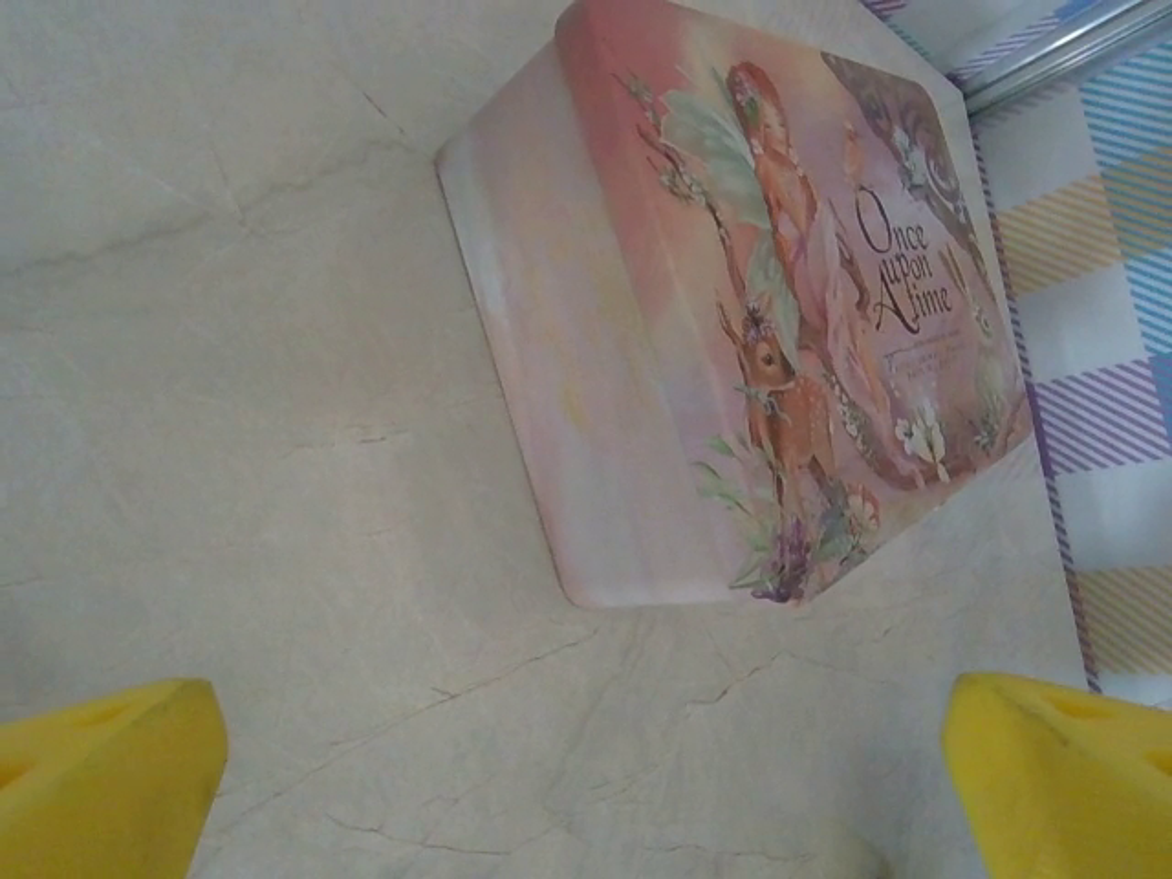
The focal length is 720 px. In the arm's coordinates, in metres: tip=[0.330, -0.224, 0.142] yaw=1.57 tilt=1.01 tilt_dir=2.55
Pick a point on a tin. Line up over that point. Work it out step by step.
Tin: at (733, 312)
Spot straight below the gripper: (256, 698)
Error right in the picture ≈ 0.085 m
Error up in the picture ≈ 0.100 m
Picture right, in the arm's axes = (cos(yaw), sin(yaw)) = (cos(1.57), sin(1.57)) = (0.001, 1.000)
Picture up, in the arm's axes = (-sin(yaw), cos(yaw)) = (-1.000, 0.001)
Move = error right × picture right + error up × picture up = 0.085 × (0.001, 1.000) + 0.100 × (-1.000, 0.001) = (-0.100, 0.085) m
New position = tip + move = (0.330, -0.224) + (-0.100, 0.085) = (0.230, -0.139) m
Distance to move = √((-0.100)² + 0.085²) = 0.131 m
Lined up before moving (within 0.02 m)? 0.131 ≥ 0.02, so no
